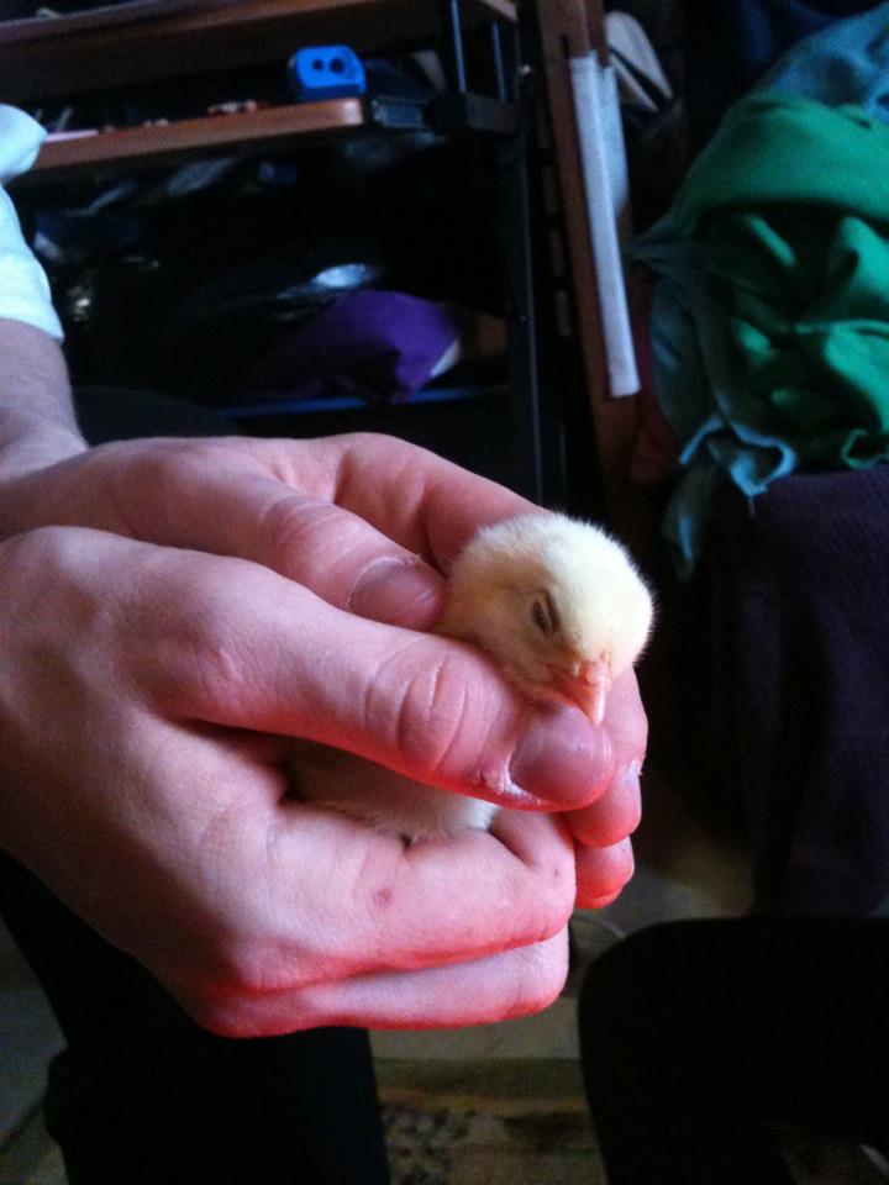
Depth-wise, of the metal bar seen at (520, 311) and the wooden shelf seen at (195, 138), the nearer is the wooden shelf.
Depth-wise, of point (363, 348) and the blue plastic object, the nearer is the blue plastic object.
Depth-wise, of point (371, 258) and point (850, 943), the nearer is point (850, 943).
